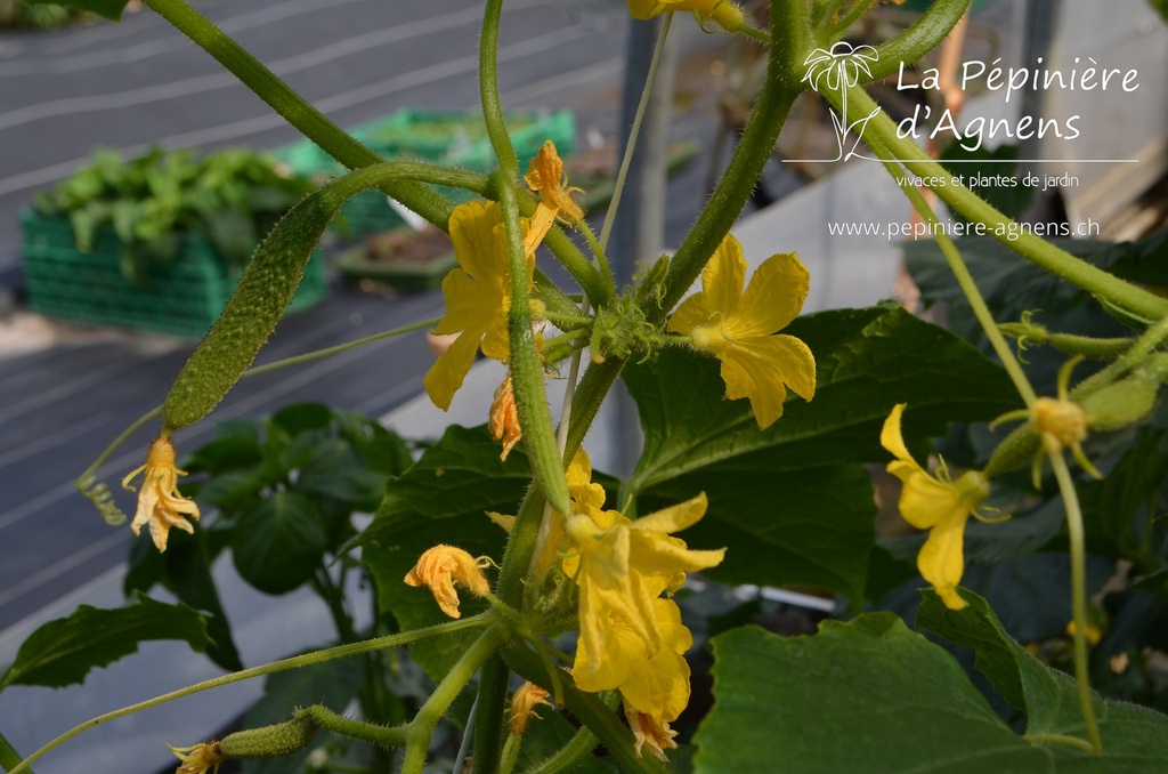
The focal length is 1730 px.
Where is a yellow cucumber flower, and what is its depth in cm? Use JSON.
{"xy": [475, 297], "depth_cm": 42.6}
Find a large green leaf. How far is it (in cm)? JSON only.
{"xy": [808, 448], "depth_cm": 56.5}
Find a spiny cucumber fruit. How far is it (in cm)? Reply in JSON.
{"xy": [260, 300], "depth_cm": 41.5}
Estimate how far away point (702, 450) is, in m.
0.558
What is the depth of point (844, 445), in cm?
56.2
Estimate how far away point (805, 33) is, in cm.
41.7
